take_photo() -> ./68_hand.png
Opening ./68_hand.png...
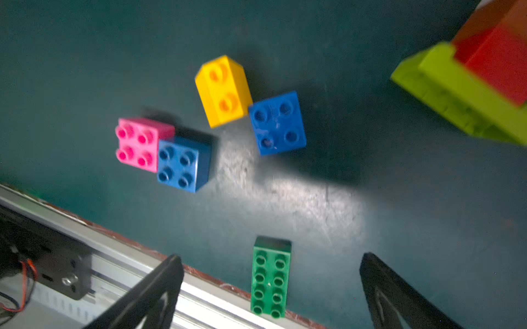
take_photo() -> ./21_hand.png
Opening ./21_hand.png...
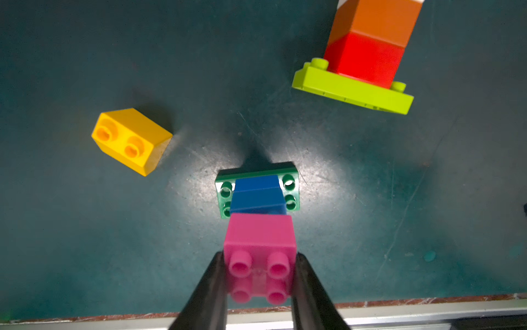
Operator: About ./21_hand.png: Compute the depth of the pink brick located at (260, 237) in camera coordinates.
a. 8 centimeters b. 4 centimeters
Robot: a. 8 centimeters
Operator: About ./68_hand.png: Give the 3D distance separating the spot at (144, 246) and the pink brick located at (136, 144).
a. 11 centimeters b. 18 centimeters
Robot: a. 11 centimeters
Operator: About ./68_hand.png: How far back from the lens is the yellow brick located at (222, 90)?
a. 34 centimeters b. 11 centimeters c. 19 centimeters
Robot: b. 11 centimeters
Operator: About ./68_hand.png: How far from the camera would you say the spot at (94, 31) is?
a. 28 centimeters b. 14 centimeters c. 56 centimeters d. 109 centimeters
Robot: b. 14 centimeters
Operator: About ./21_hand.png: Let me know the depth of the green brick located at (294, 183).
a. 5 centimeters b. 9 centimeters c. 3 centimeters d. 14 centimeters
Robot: d. 14 centimeters
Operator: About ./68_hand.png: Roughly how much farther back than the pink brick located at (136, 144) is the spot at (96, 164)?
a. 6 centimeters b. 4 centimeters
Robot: b. 4 centimeters
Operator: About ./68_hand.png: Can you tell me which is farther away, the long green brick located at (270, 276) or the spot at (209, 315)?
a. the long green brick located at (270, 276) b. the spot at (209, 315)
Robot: b. the spot at (209, 315)
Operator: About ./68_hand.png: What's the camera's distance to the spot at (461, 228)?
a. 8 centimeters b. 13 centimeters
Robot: b. 13 centimeters
